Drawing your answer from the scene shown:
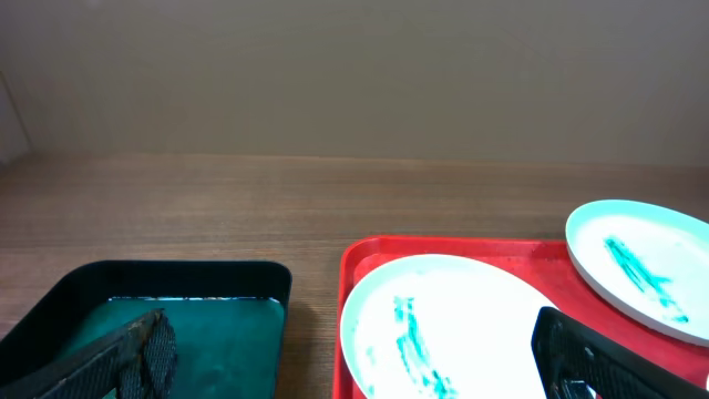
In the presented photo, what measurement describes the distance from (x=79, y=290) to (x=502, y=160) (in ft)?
1.989

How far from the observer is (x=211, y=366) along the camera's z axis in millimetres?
265

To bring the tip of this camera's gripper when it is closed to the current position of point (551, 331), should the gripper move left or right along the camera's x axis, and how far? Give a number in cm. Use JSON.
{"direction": "right", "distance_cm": 4.9}

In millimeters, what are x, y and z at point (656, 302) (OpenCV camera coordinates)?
(278, 94, 328)

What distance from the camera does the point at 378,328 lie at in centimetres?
30.0

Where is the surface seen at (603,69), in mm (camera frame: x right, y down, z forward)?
(383, -203, 551)

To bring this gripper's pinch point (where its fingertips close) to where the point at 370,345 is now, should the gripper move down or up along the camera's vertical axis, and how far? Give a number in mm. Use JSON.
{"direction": "down", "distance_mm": 81}

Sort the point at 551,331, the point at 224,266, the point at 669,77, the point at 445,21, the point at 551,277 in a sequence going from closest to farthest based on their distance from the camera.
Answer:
the point at 551,331
the point at 224,266
the point at 551,277
the point at 445,21
the point at 669,77

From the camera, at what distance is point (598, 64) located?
21.57 inches

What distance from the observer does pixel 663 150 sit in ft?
2.039

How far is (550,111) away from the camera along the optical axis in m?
0.583

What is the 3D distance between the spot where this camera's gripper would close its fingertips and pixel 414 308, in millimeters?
239

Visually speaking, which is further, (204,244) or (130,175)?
(130,175)

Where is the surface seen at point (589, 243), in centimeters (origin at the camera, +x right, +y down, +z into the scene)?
(25.4, 4.6, 38.7)

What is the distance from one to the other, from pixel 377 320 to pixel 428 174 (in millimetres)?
315

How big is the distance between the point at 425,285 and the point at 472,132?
1.138 feet

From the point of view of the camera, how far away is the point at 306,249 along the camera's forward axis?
0.396 metres

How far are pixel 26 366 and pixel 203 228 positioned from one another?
0.657 feet

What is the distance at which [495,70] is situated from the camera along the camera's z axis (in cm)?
55.0

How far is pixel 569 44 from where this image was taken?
0.533 m

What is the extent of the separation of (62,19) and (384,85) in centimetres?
47.1

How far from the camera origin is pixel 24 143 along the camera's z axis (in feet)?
1.937

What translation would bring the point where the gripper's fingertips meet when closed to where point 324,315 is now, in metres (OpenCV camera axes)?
(-0.027, 0.067, 0.221)

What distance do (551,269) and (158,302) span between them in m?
0.383

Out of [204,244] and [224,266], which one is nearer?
[224,266]

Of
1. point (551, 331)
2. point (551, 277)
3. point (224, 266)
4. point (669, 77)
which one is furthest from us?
point (669, 77)
